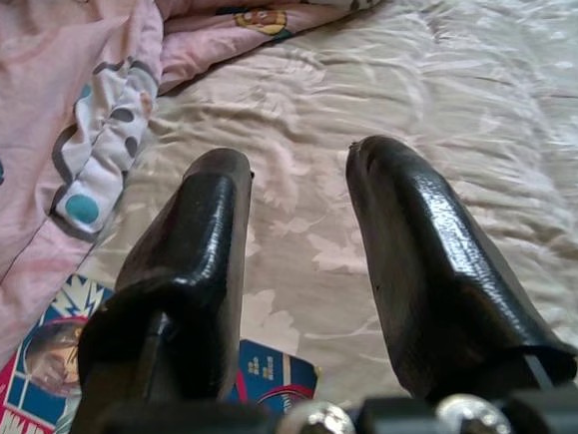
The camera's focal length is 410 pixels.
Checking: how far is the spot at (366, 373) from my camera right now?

305 mm

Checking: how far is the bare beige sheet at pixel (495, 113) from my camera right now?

503 mm

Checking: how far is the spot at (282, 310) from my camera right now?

332 mm

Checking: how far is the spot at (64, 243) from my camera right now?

350 mm

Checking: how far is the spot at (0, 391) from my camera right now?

276 mm

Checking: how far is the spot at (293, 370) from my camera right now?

284 mm

